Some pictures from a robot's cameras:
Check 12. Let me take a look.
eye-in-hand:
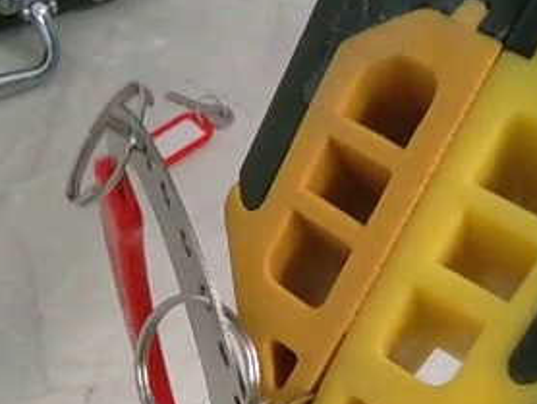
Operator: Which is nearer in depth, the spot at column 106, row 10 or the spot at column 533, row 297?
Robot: The spot at column 533, row 297
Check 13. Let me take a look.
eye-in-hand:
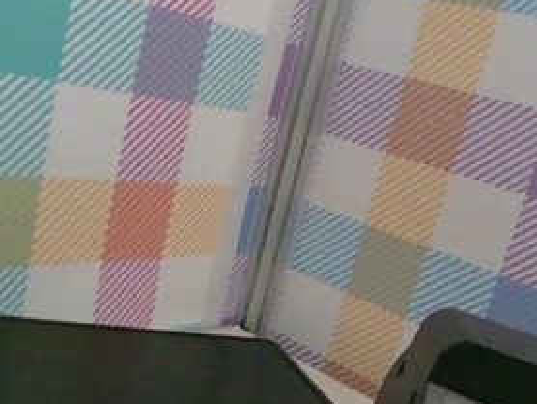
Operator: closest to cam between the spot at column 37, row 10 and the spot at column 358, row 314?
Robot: The spot at column 37, row 10
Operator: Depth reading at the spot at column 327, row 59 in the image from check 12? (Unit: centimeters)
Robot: 10.1 cm
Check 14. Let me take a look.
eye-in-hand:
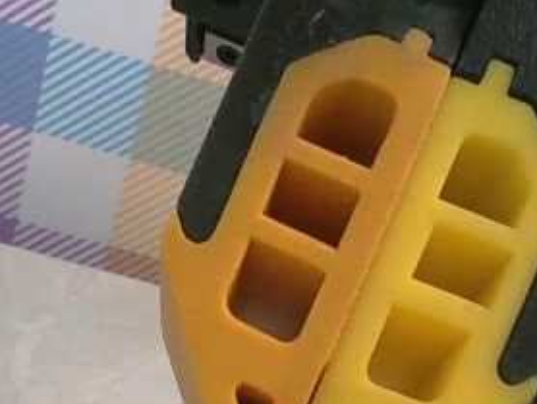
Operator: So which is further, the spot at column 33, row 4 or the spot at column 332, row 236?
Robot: The spot at column 33, row 4
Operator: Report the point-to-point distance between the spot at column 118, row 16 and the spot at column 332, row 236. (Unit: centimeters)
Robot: 59.5 cm
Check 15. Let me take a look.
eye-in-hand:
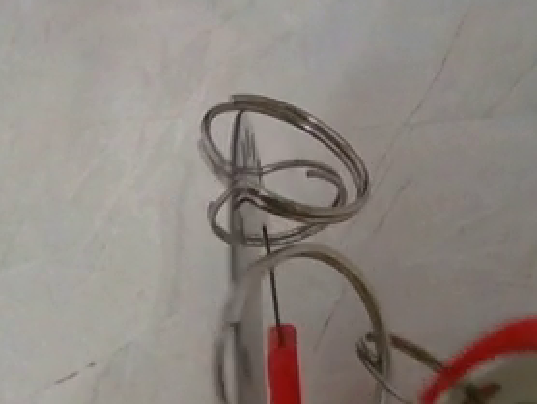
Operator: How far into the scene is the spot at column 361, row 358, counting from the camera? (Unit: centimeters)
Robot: 14.5 cm
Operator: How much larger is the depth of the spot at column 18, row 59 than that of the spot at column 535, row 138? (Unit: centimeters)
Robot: 14.0 cm
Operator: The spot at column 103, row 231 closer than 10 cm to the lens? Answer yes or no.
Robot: No
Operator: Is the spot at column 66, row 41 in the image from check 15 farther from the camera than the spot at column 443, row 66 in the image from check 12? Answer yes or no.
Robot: Yes
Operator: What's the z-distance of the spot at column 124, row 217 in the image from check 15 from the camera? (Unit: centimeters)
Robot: 21.4 cm
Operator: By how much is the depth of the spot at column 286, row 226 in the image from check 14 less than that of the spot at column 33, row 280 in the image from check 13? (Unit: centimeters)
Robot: 64.1 cm
